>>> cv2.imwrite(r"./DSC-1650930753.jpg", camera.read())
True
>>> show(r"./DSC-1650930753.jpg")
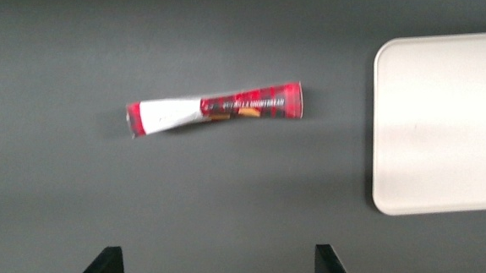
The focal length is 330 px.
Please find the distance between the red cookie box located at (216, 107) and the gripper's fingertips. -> About 24.0 cm
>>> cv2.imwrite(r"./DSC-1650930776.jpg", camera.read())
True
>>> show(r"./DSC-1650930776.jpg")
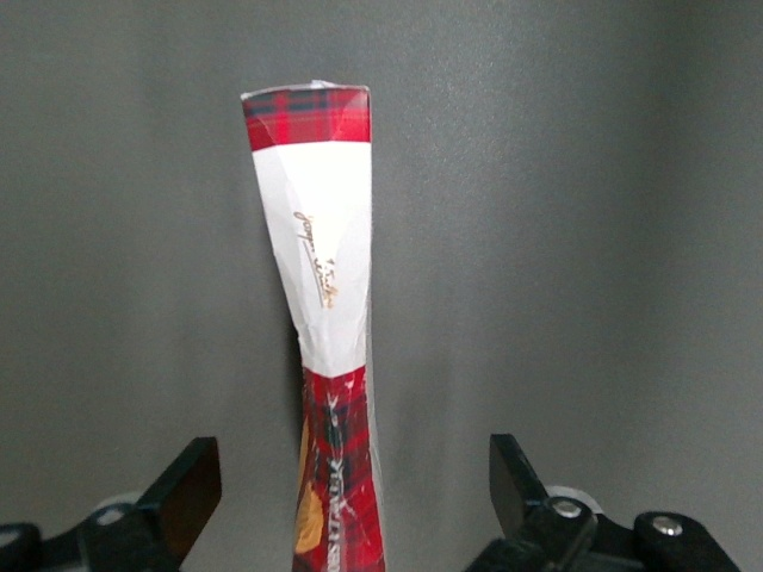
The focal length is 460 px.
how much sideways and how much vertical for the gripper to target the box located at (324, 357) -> Left: 0.7 cm; up: 3.4 cm
